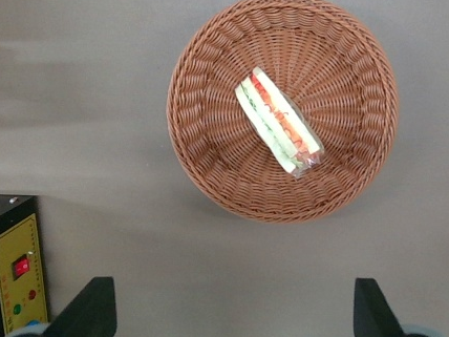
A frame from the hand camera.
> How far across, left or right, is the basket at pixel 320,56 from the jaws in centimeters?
Right by 8.3 cm
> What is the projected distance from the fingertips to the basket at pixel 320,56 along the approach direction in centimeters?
39.9 cm
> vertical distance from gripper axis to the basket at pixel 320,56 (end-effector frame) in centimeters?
Up by 11.7 cm
